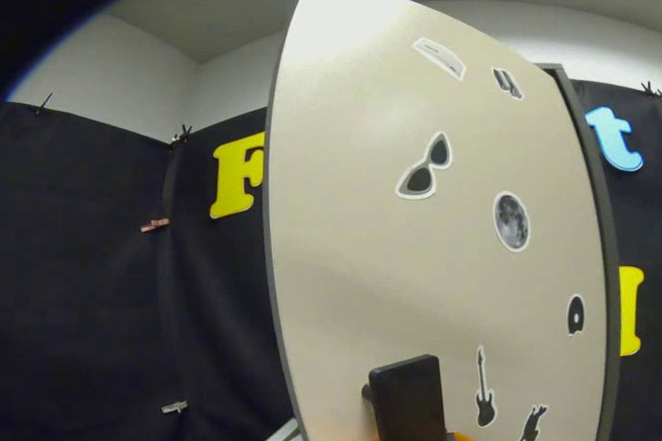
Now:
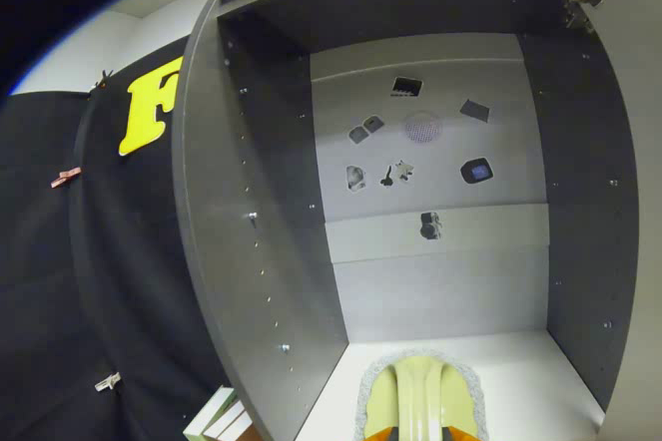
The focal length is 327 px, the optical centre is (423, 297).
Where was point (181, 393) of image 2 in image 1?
[240, 424]
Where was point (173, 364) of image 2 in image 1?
[239, 399]
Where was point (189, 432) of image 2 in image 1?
out of view
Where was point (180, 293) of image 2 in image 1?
[258, 342]
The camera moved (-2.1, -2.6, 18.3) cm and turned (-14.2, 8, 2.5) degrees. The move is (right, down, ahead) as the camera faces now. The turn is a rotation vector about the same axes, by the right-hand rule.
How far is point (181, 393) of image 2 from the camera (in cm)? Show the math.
In image 1: (240, 424)
Lens distortion: too large to triangulate
Depth ≈ 69.6 cm
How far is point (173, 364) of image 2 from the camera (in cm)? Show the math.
In image 1: (239, 399)
Lens distortion: too large to triangulate
Depth ≈ 66.6 cm
